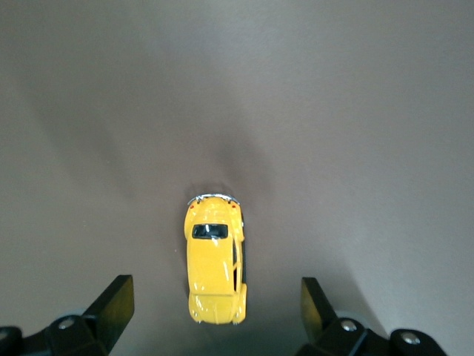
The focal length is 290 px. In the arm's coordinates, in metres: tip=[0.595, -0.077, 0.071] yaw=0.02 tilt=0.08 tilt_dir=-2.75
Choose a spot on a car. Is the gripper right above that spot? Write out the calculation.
Car: pixel (214, 259)
Where the gripper would land: (228, 252)
Gap right in the picture ≈ -0.010 m
Gap up in the picture ≈ -0.005 m
Picture right, in the arm's axes = (cos(yaw), sin(yaw)) = (cos(0.02), sin(0.02)) = (1.000, 0.020)
Picture up, in the arm's axes = (-sin(yaw), cos(yaw)) = (-0.020, 1.000)
Move = gap right * picture right + gap up * picture up = -0.010 * (1.000, 0.020) + (-0.005) * (-0.020, 1.000) = (-0.010, -0.005) m
Target = tip + move = (0.595, -0.077) + (-0.010, -0.005) = (0.585, -0.082) m
Length of the move = sqrt((-0.010)^2 + (-0.005)^2) = 0.011 m
Lined up (within 0.02 m)? 0.011 < 0.02, so yes
